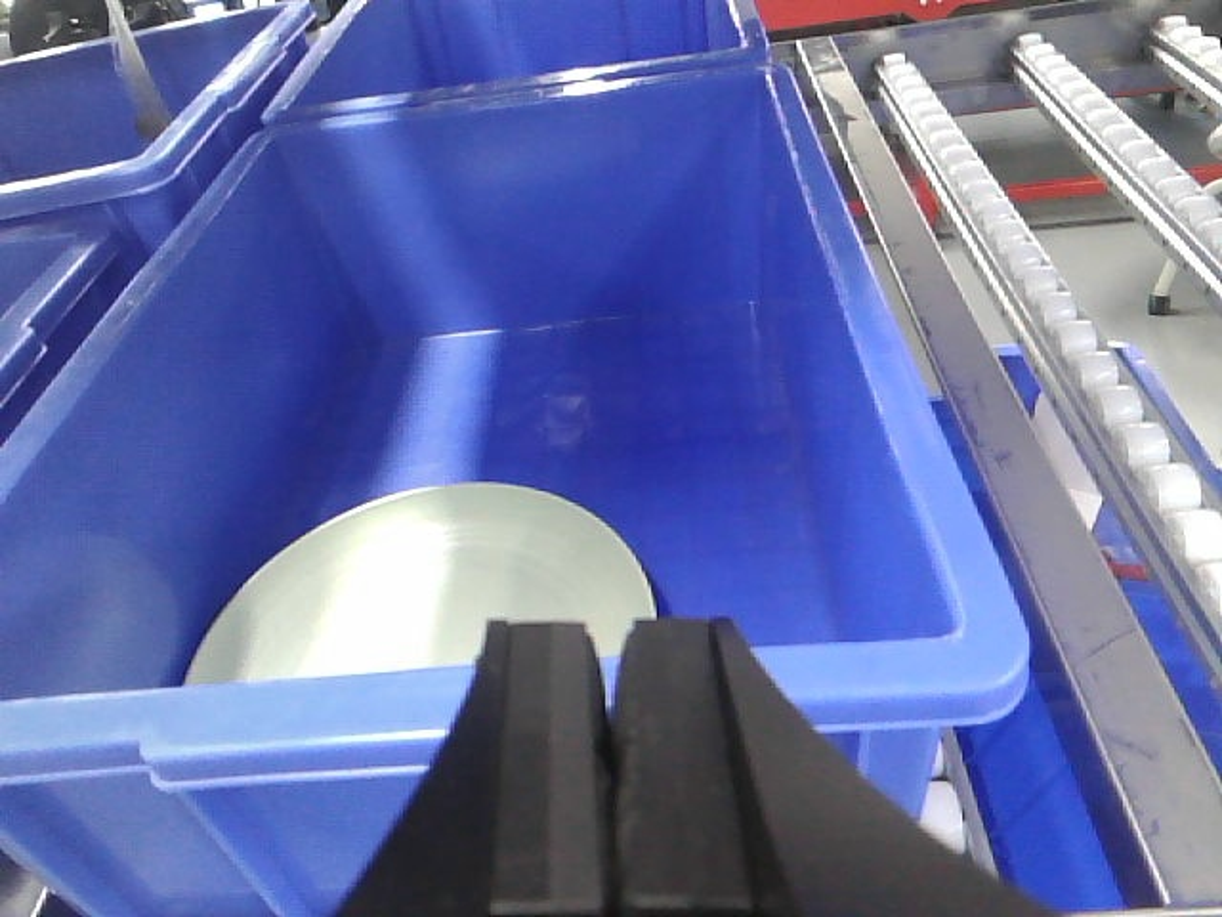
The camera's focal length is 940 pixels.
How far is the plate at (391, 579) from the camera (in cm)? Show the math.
Real span ~ 20.4 cm
Edges: (238, 591), (636, 562)
Span in pixels = sqrt((636 - 238)**2 + (591 - 562)**2) = 399 px
Depth = focal length * real span / span in pixels = 940 * 20.4 / 399 = 48.1 cm
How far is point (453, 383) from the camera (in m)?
0.669
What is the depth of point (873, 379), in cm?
33.9
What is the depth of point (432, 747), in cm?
25.0
